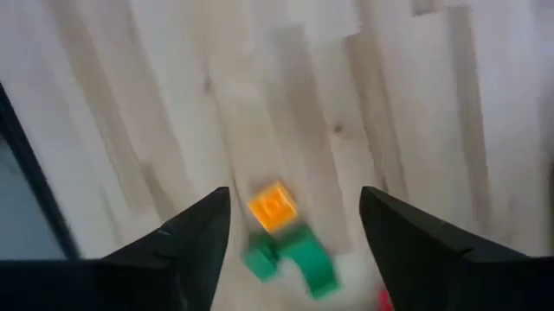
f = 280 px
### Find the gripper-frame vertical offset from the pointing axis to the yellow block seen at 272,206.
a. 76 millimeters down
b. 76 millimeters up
a

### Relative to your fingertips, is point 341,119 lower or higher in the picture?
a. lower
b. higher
b

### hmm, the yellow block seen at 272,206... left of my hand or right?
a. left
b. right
a

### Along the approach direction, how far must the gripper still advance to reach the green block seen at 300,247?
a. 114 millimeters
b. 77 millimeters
a

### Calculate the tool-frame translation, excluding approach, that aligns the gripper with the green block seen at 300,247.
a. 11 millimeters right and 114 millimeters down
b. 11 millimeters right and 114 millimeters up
a

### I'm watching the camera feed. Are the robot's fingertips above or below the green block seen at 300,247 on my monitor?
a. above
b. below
a

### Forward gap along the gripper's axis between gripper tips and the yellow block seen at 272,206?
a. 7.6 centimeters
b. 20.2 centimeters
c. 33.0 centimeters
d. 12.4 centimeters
d

